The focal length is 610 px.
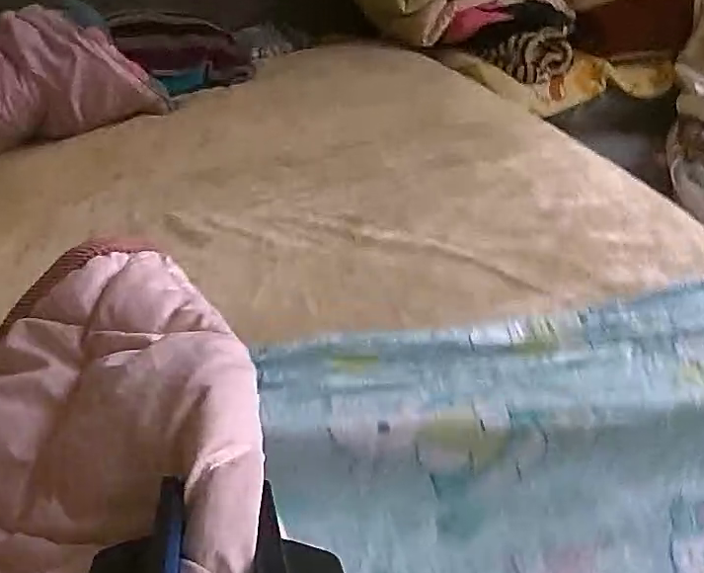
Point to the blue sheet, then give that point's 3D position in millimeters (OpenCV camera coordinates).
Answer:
[616,480], at (134, 89, 268)

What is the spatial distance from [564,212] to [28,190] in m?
0.68

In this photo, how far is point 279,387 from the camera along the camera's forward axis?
0.33 meters

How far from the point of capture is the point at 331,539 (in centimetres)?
25.6

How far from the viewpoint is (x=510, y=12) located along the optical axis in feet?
4.02

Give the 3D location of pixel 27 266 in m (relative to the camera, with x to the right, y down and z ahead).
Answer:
(-0.313, -0.025, 0.531)

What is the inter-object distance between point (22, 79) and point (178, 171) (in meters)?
0.47

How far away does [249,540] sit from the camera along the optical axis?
93 millimetres

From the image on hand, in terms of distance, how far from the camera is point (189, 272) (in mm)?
490

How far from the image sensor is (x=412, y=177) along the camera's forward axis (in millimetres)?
634

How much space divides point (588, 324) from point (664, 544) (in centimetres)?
16.8

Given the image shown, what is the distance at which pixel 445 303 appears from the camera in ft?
1.38

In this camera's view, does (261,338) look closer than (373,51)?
Yes

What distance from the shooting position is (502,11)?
4.023ft

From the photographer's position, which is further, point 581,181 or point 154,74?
point 154,74

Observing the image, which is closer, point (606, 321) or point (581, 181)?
point (606, 321)

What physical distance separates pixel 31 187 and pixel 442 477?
0.74m

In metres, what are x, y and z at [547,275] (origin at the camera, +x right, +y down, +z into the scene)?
(0.149, -0.011, 0.445)
